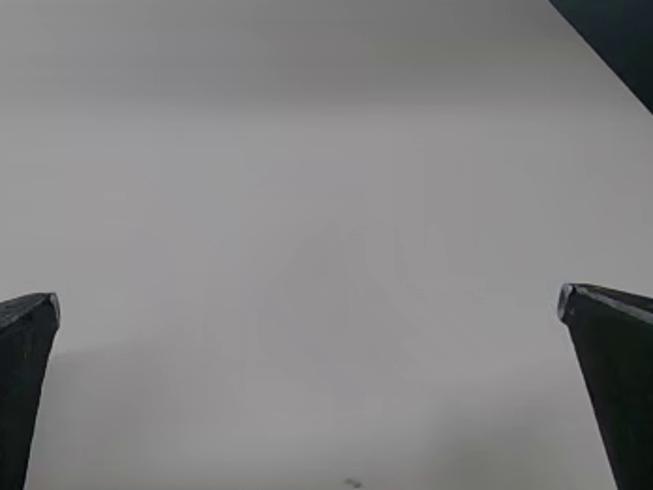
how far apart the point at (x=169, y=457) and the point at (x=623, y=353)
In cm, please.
6.3
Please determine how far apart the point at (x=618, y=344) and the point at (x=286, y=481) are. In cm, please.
5.4
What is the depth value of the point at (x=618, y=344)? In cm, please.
9.2
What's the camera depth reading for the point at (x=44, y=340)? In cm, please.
9.2
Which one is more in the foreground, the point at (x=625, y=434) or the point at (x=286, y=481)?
point at (x=625, y=434)
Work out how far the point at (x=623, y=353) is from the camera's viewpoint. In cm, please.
9.1
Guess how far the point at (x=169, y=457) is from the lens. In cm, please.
10.8
